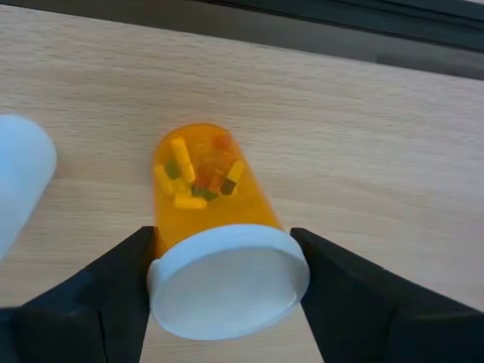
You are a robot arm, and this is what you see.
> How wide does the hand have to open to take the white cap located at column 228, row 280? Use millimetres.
40
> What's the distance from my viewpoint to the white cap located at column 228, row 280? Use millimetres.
81
